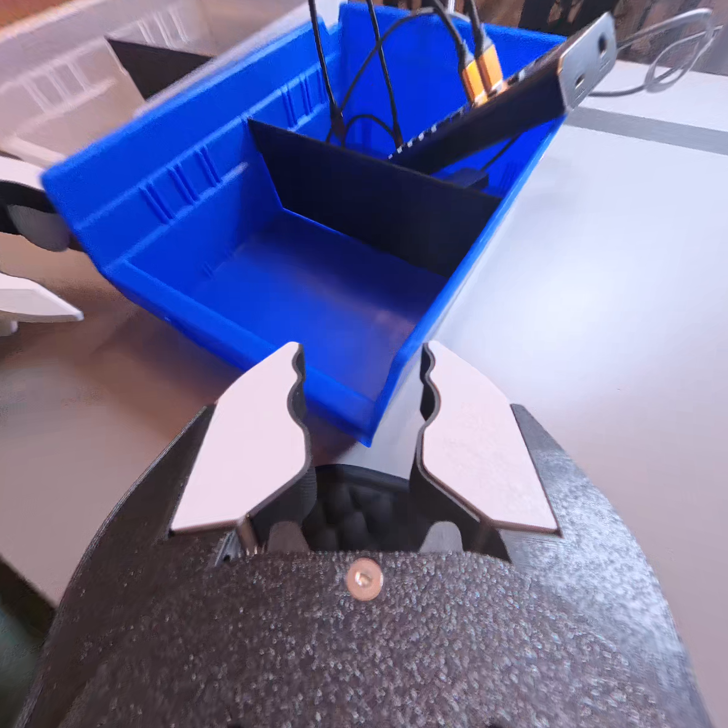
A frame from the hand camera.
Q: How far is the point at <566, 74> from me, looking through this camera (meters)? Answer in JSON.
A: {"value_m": 0.150}
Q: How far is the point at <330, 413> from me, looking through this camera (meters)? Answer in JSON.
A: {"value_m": 0.149}
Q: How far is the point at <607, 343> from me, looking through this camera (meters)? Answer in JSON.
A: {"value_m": 0.217}
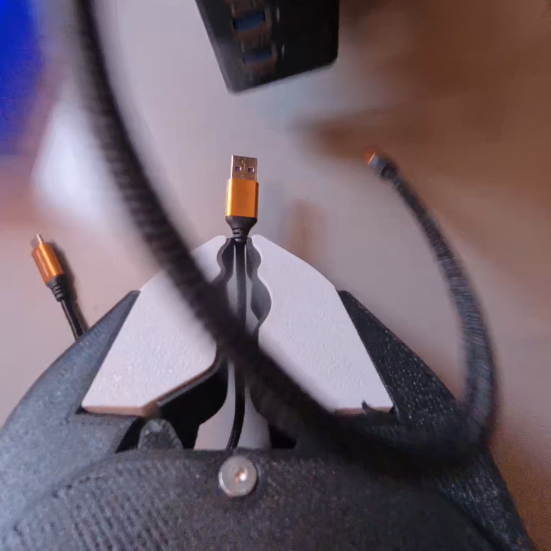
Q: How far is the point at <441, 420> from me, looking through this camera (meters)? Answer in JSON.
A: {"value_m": 0.068}
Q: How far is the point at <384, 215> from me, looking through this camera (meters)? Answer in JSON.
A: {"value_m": 0.164}
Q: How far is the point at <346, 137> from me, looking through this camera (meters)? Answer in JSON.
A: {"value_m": 0.170}
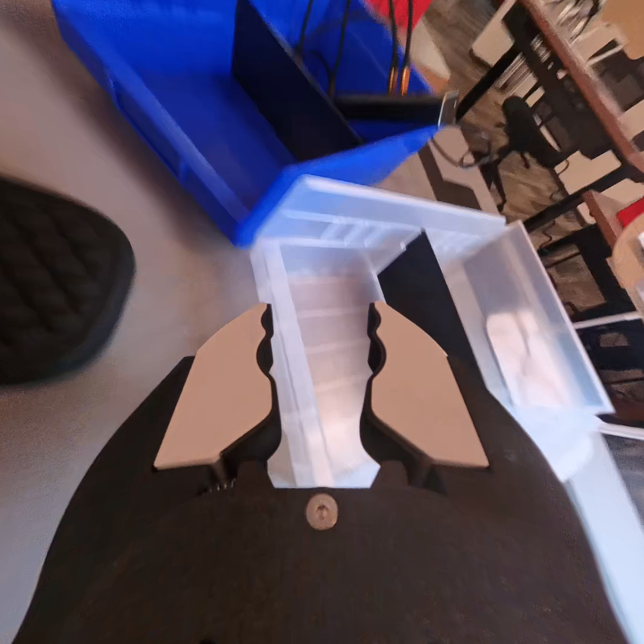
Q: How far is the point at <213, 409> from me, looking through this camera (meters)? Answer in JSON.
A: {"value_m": 0.074}
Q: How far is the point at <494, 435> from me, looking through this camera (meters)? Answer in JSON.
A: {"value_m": 0.067}
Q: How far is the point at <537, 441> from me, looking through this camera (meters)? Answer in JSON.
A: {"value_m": 0.350}
